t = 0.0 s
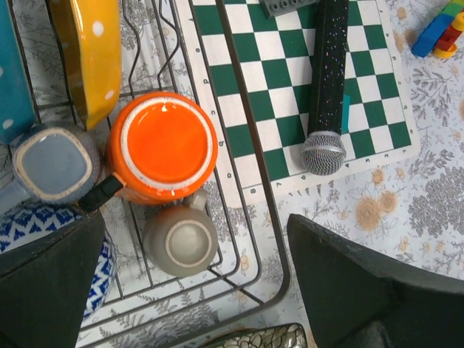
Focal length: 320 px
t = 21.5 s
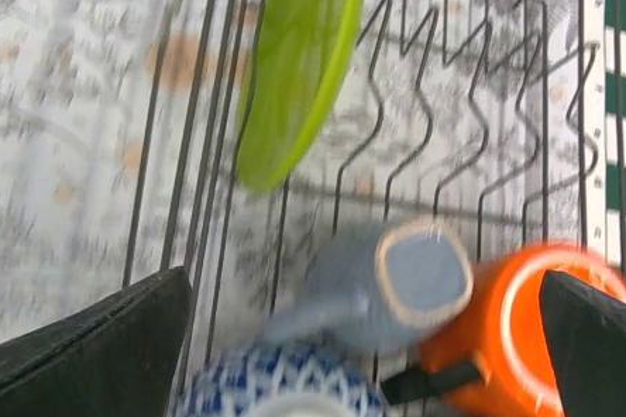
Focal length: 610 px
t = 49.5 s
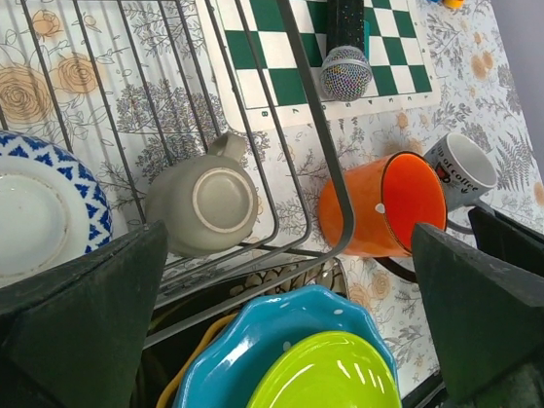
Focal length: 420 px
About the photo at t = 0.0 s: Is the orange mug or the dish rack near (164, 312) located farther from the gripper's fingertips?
The dish rack

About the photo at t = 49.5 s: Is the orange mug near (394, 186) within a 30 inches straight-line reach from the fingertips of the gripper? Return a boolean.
True

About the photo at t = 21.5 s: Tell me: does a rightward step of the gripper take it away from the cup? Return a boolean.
False

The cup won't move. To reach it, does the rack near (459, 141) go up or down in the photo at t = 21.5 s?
Down

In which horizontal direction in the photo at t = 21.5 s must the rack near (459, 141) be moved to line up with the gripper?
Left

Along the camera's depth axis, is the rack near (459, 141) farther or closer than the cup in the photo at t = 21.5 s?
Farther

